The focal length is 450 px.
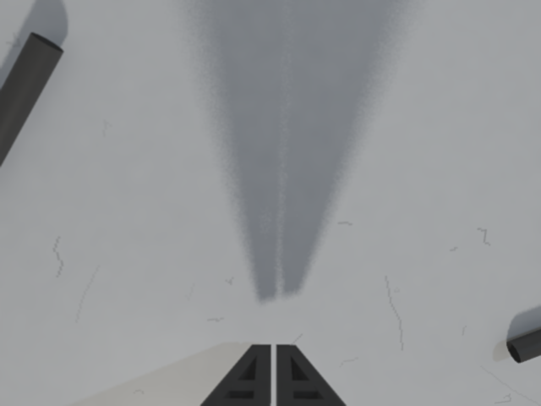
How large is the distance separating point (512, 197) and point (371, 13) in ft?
0.185

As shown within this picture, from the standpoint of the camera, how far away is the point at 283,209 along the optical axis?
0.339 feet

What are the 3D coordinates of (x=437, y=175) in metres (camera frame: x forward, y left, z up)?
(0.106, -0.039, 0.006)

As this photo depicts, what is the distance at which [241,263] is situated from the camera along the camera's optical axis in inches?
4.19

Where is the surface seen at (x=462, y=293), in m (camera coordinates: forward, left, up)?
(0.117, -0.050, -0.023)

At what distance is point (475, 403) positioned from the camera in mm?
131

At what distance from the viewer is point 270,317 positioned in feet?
0.368

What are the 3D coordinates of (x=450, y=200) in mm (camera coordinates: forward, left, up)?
(108, -43, 1)

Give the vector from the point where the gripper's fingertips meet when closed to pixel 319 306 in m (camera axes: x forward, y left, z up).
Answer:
(0.009, -0.012, 0.012)

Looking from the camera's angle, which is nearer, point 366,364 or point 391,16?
point 391,16

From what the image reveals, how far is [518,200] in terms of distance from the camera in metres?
0.111

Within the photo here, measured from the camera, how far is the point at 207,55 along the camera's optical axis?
90 mm

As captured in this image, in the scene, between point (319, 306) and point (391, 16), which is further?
point (319, 306)

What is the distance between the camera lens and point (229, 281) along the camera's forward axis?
0.107m

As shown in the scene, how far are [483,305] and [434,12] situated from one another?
0.075 meters

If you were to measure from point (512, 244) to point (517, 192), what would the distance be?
0.014 m

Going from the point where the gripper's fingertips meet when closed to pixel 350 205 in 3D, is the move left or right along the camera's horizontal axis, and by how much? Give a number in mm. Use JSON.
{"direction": "right", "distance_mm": 18}

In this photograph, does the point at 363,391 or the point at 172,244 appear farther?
the point at 363,391

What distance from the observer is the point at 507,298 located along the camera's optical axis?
4.72 inches

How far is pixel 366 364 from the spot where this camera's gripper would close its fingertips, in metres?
0.031

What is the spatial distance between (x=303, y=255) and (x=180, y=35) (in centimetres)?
5.5

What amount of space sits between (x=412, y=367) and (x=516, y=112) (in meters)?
0.071

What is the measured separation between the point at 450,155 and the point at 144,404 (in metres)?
0.097

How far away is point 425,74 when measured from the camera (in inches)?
3.83
